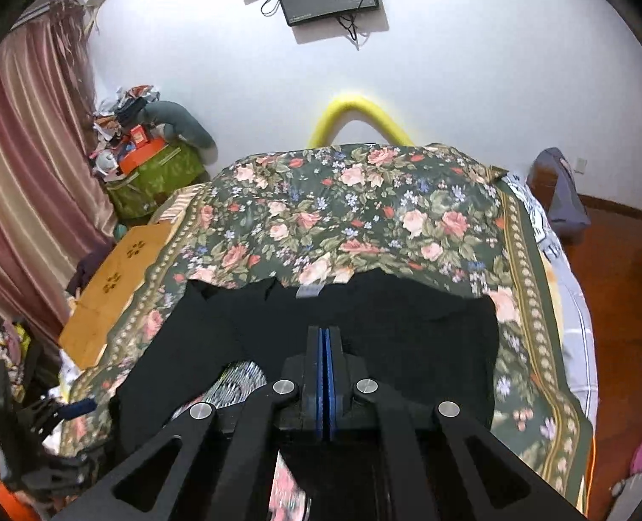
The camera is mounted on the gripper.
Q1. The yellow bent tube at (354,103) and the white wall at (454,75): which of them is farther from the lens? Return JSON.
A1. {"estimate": "yellow bent tube"}

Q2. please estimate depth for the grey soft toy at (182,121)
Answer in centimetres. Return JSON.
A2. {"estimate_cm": 119.0}

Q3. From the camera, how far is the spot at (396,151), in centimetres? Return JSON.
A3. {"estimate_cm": 49.8}

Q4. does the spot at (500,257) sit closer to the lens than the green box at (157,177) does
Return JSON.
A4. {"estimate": true}

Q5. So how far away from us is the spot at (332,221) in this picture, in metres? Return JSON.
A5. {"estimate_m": 0.455}

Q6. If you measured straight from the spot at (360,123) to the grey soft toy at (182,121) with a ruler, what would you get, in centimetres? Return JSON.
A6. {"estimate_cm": 98.6}

